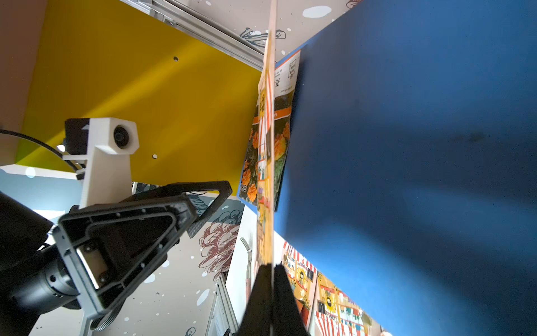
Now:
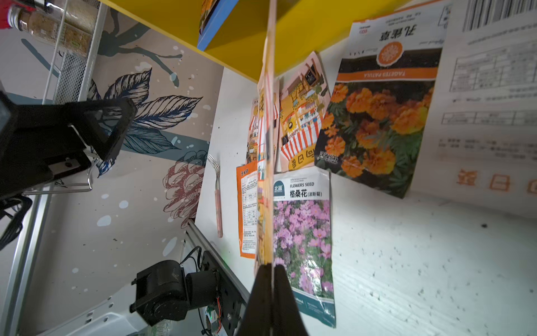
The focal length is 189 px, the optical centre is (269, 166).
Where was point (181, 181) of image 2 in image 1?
[216, 240]
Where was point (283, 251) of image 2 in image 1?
out of view
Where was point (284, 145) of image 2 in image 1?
[320, 314]
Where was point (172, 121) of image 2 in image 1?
hidden
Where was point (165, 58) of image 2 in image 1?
hidden
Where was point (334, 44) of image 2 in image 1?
hidden
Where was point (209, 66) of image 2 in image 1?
hidden
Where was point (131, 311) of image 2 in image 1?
out of view
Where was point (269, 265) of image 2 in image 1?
on the gripper
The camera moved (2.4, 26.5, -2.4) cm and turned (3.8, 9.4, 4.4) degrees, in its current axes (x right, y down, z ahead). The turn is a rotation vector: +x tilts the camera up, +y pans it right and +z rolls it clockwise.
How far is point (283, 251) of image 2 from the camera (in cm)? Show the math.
Same point in image 1: out of view, so can't triangulate
Estimated depth ≈ 26.8 cm
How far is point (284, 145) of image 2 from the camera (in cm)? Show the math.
Same point in image 1: (320, 314)
Lens distortion: small, but non-square pixels can throw off triangulation
Estimated depth ≈ 31.8 cm
